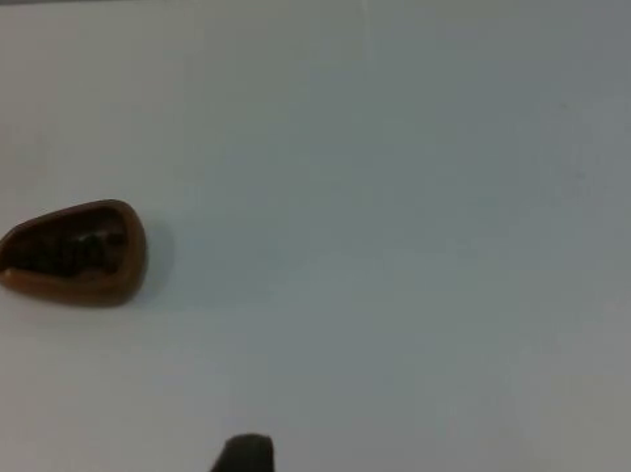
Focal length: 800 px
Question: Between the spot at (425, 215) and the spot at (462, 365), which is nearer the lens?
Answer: The spot at (462, 365)

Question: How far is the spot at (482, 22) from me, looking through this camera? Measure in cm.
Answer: 68 centimeters

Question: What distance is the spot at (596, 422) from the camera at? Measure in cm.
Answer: 42 centimeters

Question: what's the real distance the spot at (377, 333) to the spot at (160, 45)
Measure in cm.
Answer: 33 centimeters

